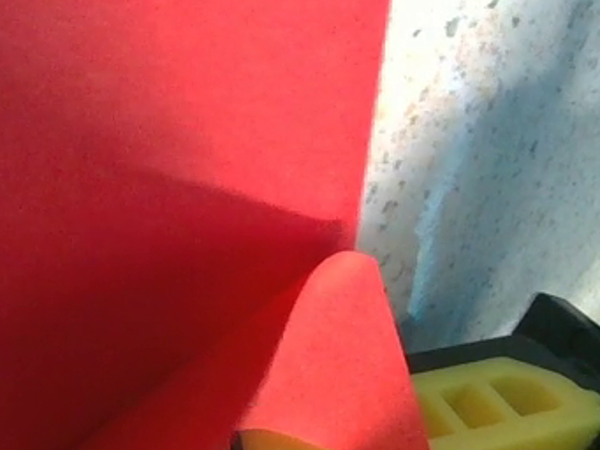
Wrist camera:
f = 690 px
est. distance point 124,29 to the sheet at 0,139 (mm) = 15
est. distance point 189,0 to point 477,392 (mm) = 96
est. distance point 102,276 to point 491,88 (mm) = 98
